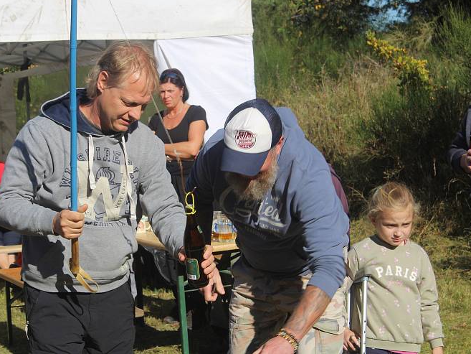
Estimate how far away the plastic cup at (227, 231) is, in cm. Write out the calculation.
Endpoints: (226, 222), (226, 241)
Real size ~ 13.8 cm
Apparent size = 241 - 222 = 19 px
Focal length ~ 750 px
Depth = focal length * real size / apparent size = 750 * 13.8 / 19 = 544.7 cm
